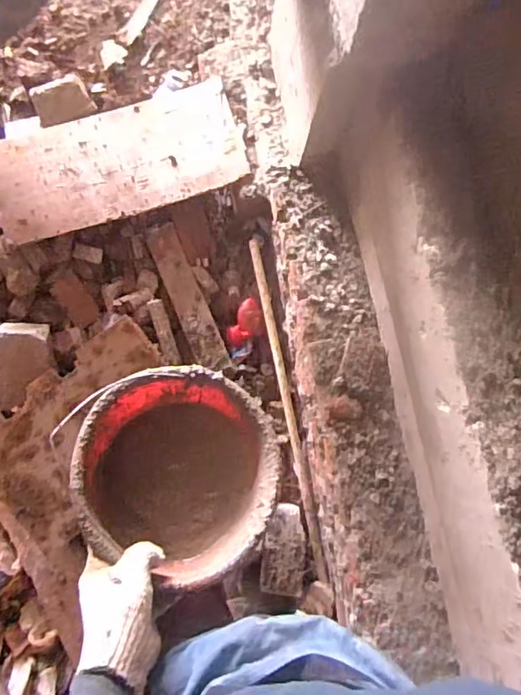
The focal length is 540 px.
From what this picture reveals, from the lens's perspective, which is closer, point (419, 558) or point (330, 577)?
point (419, 558)

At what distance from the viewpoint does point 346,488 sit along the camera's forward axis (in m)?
1.133

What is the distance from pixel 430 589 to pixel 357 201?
32.24 inches

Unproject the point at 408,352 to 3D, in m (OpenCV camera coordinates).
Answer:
(0.285, 0.008, 1.051)

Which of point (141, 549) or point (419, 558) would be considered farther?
point (419, 558)

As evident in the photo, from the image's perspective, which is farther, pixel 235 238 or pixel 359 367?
pixel 235 238

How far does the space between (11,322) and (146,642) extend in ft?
3.679

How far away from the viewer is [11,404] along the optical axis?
4.386 feet

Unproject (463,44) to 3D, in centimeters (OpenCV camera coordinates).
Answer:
(31.5, -47.0, 82.8)

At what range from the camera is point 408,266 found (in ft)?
3.248

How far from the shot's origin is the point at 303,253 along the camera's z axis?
125.3 cm

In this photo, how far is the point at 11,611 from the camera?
1331 mm

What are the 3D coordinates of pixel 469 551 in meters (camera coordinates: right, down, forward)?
(0.351, 0.341, 0.937)

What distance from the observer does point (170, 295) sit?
1441 mm

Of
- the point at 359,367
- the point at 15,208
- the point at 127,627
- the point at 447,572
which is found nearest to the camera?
the point at 127,627

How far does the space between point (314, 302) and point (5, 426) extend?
0.775 m

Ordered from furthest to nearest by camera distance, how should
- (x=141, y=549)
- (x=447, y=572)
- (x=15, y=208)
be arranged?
1. (x=15, y=208)
2. (x=447, y=572)
3. (x=141, y=549)

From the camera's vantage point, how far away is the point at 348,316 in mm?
1209

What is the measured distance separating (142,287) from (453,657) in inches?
42.63

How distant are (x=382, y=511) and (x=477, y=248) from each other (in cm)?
55.4

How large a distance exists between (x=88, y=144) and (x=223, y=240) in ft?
1.437

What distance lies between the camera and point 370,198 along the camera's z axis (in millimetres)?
1156

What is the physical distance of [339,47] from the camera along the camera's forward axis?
978mm
